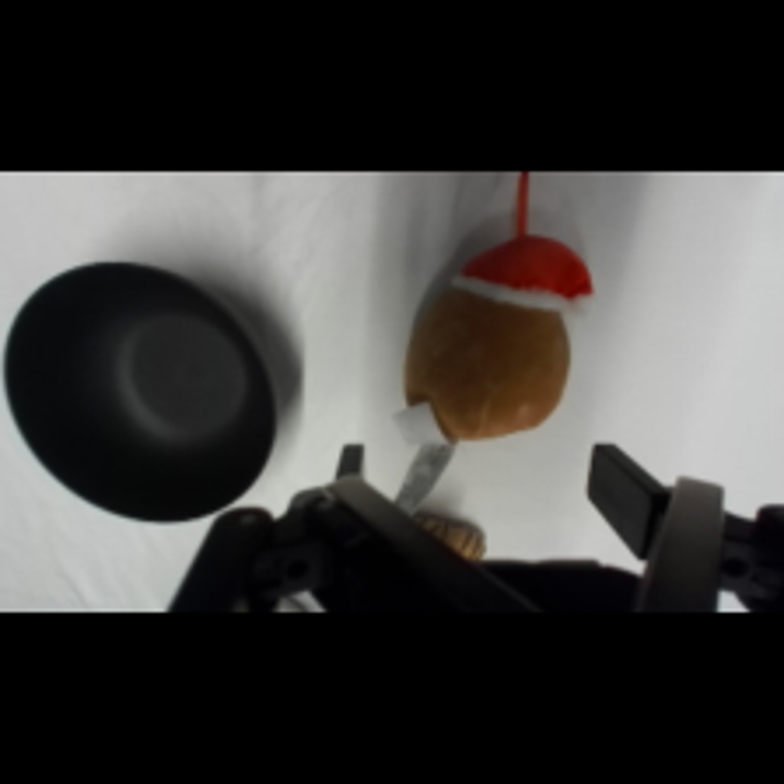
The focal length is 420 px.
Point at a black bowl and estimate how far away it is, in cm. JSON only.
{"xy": [134, 386], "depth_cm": 32.4}
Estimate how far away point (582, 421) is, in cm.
32.2
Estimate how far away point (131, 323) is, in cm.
30.6
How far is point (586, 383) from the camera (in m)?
0.313
